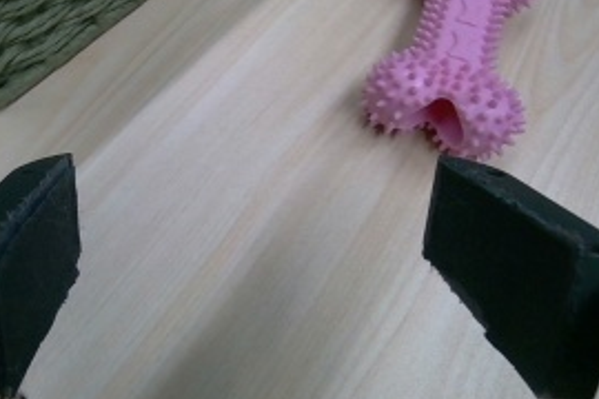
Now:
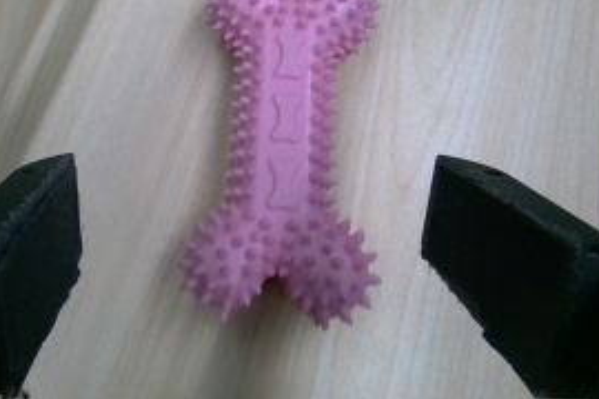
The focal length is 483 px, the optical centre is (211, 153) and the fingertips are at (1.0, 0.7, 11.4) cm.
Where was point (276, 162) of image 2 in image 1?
[458, 31]
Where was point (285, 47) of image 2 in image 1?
out of view
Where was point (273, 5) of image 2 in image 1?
out of view
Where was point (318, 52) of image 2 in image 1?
out of view
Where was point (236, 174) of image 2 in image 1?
[424, 34]
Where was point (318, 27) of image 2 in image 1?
out of view
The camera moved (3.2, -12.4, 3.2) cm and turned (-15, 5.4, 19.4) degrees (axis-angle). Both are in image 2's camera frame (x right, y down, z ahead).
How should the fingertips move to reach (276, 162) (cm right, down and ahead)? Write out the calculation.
Same point in image 1: (458, 31)
Lens distortion: small
With the camera's turn undone = (458, 31) rotated by (15, -5.4, -19.4) degrees = (351, -184)
Parallax in y = -184 − 162 = -346 px
Pixels from centre = -184 − 153 = -337 px
Depth = (focal length × move down − pixels from centre × move ahead) / parallax = (483 × (-12.4) − (-337) × 3.2) / (-346) = (-5989.2 − (-1078.4)) / (-346) = -4910.8 / (-346) = 14.2 cm
Right of the camera = (x − centre x) × depth / focal length = (276 − 211) × 14.2 / 483 = 1.9 cm
Down from the camera = (y − centre y) × depth / focal length = (162 − 153) × 14.2 / 483 = 0.3 cm
Offset = (right, down, depth) − fingertips = (1.9, 0.3, 14.2) − (1.0, 0.7, 11.4) = (0.9, -0.4, 2.8) cm
Is that point where the fingertips would close? no
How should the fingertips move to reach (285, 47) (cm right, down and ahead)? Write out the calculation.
Same point in image 1: out of view, so can't triangulate
Depth by eye ≈ 15.1 cm
Right of the camera = (x − centre x) × depth / focal length = (285 − 211) × 15.1 / 483 = 2.3 cm
Down from the camera = (y − centre y) × depth / focal length = (47 − 153) × 15.1 / 483 = -3.3 cm
Offset = (right, down, depth) − fingertips = (2.3, -3.3, 15.1) − (1.0, 0.7, 11.4) = (1.3, -4.0, 3.7) cm
Is that point where the fingertips would close? no
